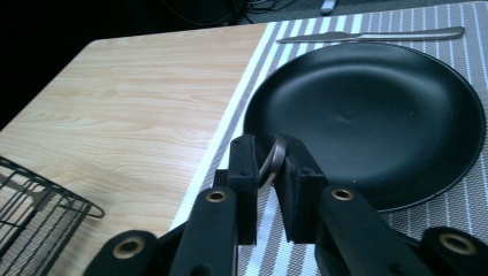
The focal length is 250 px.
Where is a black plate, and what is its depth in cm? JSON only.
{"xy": [380, 108], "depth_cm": 25.6}
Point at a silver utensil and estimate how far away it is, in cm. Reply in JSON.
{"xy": [449, 32], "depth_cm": 29.1}
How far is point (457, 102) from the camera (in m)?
0.222
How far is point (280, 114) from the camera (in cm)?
28.9
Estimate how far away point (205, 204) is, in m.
0.065
